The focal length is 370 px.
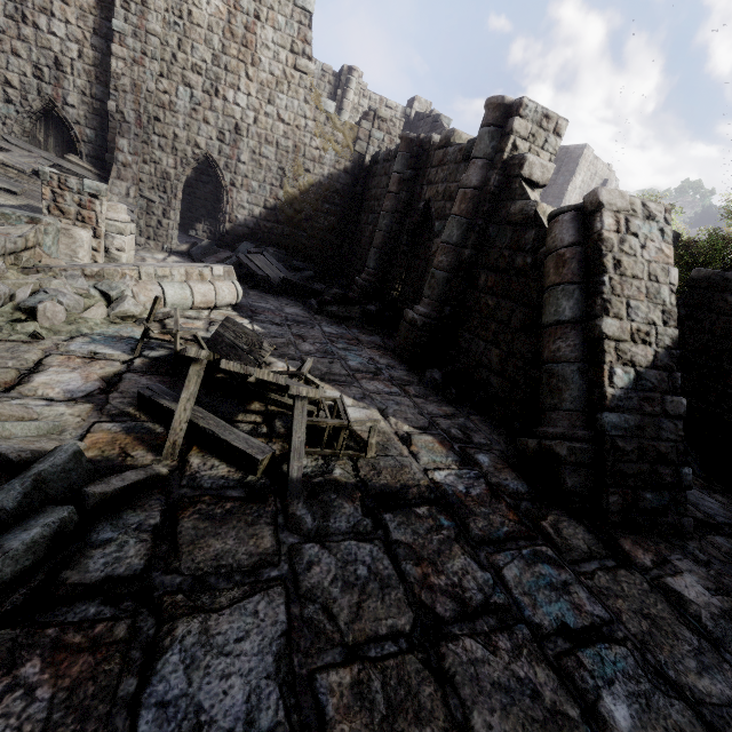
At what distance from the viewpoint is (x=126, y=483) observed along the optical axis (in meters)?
3.06

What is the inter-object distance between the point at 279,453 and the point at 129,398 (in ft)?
6.66

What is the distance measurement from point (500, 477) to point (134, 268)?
8.03 metres

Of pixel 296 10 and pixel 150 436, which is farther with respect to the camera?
pixel 296 10

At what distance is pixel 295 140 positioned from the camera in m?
15.2

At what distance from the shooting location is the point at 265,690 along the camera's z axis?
2.14 metres

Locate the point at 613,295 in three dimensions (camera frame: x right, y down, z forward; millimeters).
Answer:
(3528, -1002, 5215)

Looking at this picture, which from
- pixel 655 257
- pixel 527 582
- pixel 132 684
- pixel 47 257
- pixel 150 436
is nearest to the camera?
pixel 132 684

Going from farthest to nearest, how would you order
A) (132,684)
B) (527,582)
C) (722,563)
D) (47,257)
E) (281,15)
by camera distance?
(281,15), (47,257), (722,563), (527,582), (132,684)

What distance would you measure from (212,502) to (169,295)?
6170 mm

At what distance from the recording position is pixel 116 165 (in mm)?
13062

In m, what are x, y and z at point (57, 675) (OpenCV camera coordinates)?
(-1.65, 1.66, 1.96)

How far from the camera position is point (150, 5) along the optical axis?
39.6 feet

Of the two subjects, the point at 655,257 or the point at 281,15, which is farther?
the point at 281,15

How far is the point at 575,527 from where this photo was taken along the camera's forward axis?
444cm

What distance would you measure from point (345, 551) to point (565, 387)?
3950 millimetres

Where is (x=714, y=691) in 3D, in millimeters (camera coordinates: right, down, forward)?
(2745, 2565, 2885)

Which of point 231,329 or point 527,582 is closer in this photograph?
point 527,582

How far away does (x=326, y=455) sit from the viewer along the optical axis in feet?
14.8

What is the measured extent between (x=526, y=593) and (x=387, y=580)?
1327 mm

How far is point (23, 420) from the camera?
366cm

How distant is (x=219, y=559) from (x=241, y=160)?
16.0 meters

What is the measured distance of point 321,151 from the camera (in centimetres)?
1564
